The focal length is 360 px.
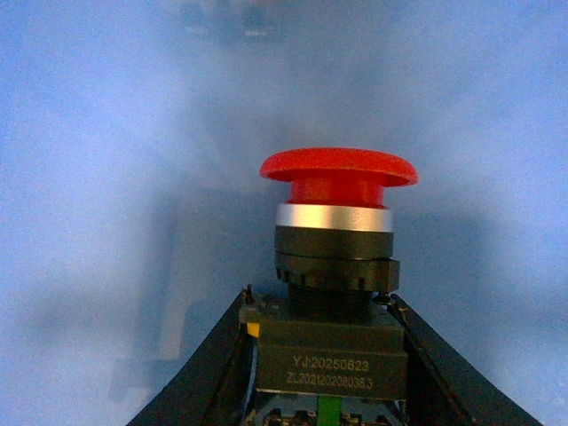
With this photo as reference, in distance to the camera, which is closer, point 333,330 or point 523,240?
point 333,330

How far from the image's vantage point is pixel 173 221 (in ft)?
0.385

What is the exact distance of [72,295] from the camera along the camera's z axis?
0.376 ft

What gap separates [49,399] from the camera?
0.368 feet

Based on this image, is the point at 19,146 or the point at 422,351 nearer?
the point at 422,351

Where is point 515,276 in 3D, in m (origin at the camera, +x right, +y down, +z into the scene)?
(0.078, 0.020, 0.119)

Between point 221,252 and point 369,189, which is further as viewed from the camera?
point 221,252

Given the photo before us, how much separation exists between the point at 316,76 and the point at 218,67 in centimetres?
3.4

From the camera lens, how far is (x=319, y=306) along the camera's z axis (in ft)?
0.264

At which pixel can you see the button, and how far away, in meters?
(338, 177), 0.084 meters

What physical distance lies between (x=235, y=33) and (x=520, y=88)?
4.06 inches

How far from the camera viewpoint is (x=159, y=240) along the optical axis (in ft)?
0.383

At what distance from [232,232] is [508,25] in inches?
4.87

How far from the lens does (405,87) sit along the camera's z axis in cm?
12.5

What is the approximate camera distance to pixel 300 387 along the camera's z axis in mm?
73

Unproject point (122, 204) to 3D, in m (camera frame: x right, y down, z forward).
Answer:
(-0.054, -0.004, 0.117)

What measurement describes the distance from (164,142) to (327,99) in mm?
58

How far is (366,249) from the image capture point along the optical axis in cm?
8.1
